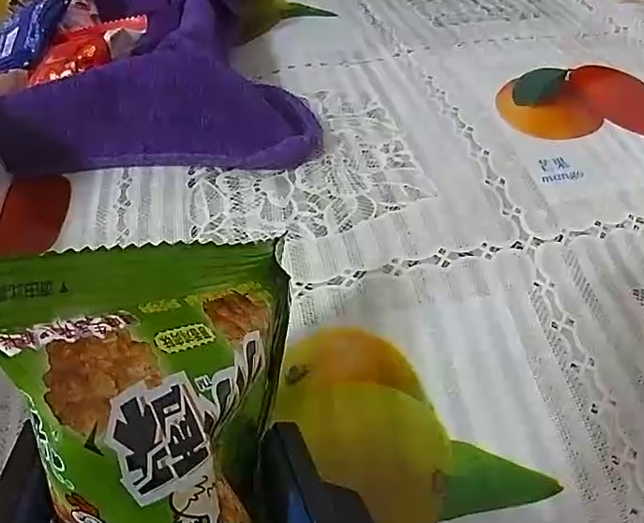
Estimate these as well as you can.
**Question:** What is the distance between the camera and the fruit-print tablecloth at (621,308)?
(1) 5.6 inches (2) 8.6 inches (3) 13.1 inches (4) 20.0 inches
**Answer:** (1)

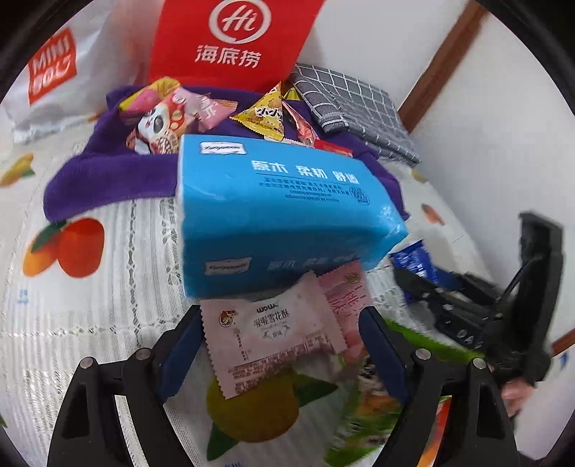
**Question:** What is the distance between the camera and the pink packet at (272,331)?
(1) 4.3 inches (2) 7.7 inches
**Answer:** (1)

